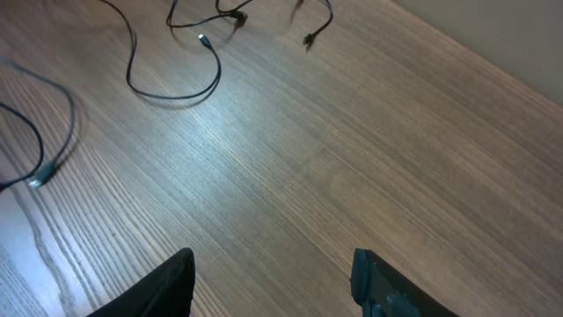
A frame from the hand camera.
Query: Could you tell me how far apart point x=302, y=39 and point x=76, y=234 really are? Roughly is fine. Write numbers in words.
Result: Four hundred fifteen millimetres
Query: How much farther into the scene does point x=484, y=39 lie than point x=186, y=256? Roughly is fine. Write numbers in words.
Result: Three hundred thirty-seven millimetres
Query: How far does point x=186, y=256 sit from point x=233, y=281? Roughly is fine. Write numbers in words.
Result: Two hundred sixty-eight millimetres
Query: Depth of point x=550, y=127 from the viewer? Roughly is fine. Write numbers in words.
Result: Three hundred ninety-two millimetres
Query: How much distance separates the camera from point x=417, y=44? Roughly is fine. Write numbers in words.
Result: Four hundred forty-four millimetres
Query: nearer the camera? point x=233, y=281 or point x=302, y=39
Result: Point x=233, y=281
